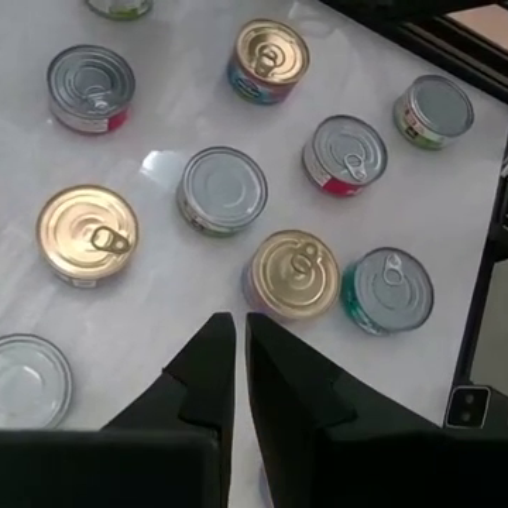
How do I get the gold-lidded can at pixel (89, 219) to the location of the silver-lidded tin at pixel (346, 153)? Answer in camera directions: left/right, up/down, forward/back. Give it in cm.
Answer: right 25.6 / up 8.0 / forward 9.5
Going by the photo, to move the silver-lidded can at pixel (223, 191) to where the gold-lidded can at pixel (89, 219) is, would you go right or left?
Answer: left
